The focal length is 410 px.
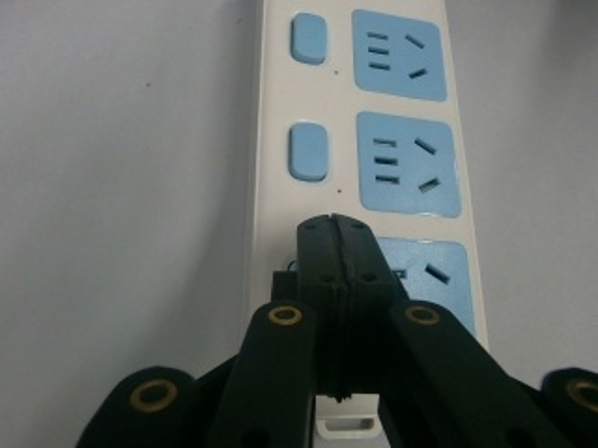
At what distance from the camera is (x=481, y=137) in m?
0.178

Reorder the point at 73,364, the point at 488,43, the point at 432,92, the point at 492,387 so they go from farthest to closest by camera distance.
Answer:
1. the point at 488,43
2. the point at 432,92
3. the point at 73,364
4. the point at 492,387

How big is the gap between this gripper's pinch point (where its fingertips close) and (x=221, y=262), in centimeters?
4.3

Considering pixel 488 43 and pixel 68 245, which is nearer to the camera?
pixel 68 245

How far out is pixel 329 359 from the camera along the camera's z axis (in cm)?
7.8

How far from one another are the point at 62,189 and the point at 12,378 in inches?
2.36

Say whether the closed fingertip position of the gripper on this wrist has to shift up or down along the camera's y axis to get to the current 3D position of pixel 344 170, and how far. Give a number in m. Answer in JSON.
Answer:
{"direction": "up", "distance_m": 0.024}

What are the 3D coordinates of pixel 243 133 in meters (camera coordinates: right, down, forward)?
(-0.021, -0.035, 0.154)

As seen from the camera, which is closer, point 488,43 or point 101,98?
point 101,98

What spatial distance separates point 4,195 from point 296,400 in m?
0.128

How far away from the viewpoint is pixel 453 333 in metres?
0.066

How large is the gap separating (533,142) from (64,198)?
0.634 feet

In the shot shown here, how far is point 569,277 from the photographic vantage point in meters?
0.168

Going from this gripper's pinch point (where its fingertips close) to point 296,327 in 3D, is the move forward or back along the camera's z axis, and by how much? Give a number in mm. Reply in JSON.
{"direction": "back", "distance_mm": 46}

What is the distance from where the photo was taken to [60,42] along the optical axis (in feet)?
0.490

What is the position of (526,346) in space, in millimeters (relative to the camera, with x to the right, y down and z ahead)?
(86, 47, 155)

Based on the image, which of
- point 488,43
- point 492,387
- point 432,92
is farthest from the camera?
point 488,43

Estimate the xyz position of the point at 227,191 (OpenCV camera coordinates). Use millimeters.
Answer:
(-26, -12, 147)

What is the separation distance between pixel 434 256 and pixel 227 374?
0.079 metres

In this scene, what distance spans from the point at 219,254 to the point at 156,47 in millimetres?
86

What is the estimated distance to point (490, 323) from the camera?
0.506 feet

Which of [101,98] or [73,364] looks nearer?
[73,364]

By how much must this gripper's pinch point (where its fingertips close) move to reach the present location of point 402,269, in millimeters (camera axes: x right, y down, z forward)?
(23, 6, 7)

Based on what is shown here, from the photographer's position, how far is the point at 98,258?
131 mm

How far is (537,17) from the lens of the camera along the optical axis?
0.208 metres

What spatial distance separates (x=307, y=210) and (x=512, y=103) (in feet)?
0.422

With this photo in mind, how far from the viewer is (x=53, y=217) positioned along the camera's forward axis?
132 mm
